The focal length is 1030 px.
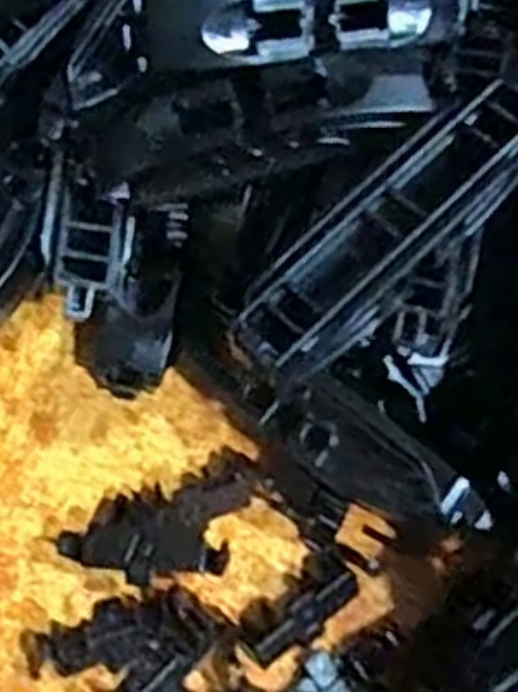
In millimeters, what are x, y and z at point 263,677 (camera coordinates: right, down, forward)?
(1, 67, 228)

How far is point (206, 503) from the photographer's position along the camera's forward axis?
23.4 centimetres

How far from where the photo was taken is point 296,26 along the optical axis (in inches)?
8.25

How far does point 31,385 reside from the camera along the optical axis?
24.9 centimetres

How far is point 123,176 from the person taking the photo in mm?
219

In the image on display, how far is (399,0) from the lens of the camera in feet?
0.706

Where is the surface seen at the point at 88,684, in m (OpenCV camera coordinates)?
(-0.035, 0.068, 0.227)

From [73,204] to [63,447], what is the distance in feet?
0.187

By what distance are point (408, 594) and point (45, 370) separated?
3.82 inches

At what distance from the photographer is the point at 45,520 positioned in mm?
239

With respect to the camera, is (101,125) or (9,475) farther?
(9,475)

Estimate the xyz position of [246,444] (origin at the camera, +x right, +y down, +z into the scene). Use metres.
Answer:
(-0.003, 0.022, 0.247)

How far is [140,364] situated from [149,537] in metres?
0.039

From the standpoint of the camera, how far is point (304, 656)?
230 mm

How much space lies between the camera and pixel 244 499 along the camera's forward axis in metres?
0.238

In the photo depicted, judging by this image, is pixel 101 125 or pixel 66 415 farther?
pixel 66 415

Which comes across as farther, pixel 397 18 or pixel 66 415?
pixel 66 415

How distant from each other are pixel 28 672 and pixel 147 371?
67 millimetres

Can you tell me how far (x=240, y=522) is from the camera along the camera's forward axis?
9.44 inches
